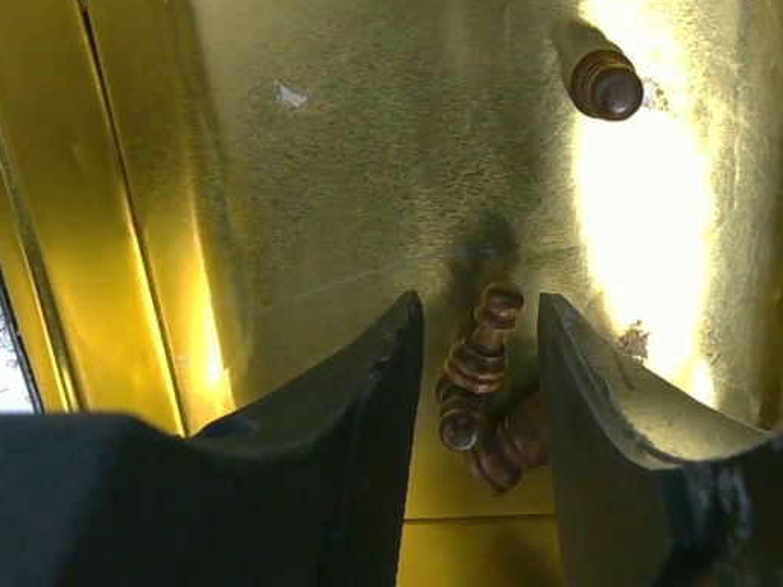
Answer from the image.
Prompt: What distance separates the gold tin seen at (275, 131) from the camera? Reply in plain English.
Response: The camera is 16.1 centimeters from the gold tin seen at (275, 131).

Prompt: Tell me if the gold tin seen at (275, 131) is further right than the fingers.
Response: No.

